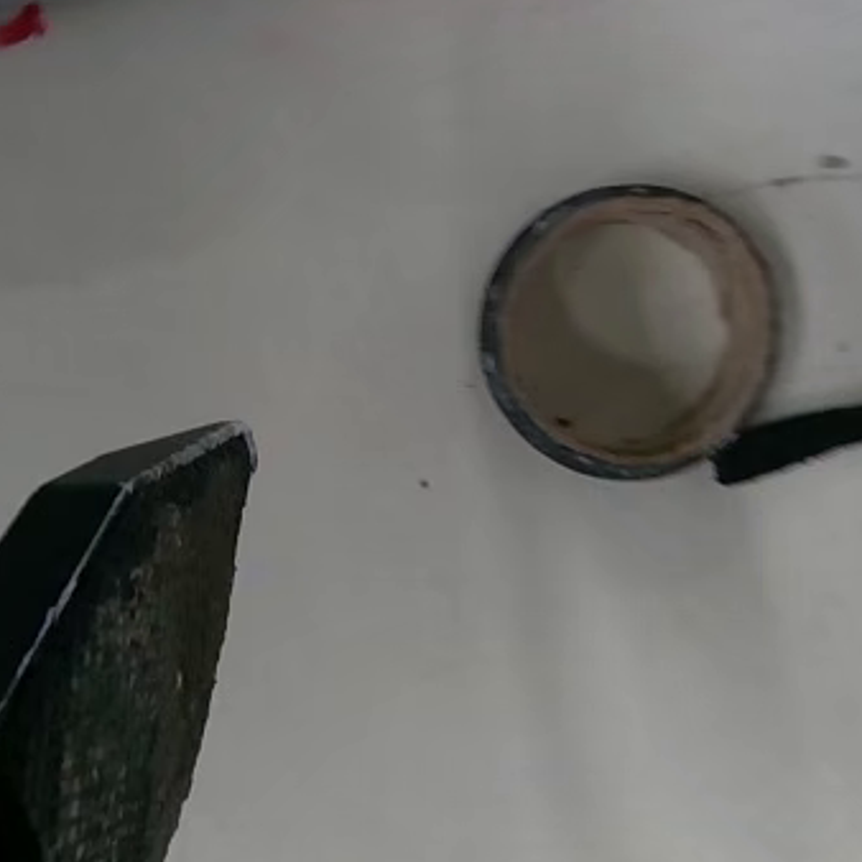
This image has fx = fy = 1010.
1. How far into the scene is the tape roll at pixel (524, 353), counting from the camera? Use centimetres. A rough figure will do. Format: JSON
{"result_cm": 15}
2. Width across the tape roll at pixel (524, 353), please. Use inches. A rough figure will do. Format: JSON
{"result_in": 2}
